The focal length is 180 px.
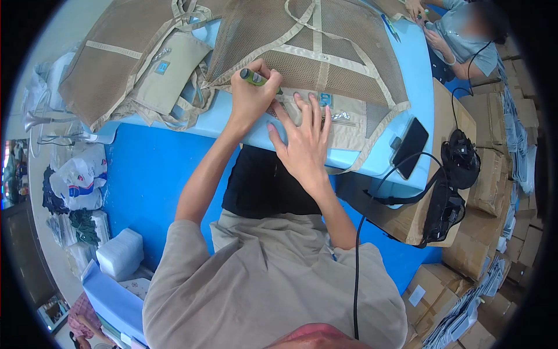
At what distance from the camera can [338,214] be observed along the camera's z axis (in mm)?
371

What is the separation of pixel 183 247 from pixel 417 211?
633mm

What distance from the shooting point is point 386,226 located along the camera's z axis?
1.825ft

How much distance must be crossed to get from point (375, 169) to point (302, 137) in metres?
0.198

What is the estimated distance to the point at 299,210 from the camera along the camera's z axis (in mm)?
552

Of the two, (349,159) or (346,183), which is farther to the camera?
(346,183)

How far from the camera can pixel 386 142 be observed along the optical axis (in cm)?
36.4

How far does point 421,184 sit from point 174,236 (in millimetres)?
617

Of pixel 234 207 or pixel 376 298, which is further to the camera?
pixel 234 207

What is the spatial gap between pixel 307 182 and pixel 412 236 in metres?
0.441

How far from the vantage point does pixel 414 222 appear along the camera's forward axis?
1.413 ft

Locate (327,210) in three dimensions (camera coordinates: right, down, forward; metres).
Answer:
(0.107, 0.069, 0.361)

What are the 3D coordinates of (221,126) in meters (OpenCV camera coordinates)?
(-0.120, -0.110, 0.363)

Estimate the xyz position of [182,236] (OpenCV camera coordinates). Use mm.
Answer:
(-179, 113, 295)

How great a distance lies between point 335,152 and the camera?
0.363 meters

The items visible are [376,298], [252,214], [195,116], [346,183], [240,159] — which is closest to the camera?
[376,298]

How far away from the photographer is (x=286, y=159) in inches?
13.49

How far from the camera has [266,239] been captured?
0.479 meters

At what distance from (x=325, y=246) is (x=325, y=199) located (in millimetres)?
245

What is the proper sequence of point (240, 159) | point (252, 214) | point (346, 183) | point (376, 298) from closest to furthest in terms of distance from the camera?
1. point (376, 298)
2. point (252, 214)
3. point (240, 159)
4. point (346, 183)

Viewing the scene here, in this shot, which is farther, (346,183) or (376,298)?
(346,183)

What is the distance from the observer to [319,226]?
0.535 m

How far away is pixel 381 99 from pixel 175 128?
457mm
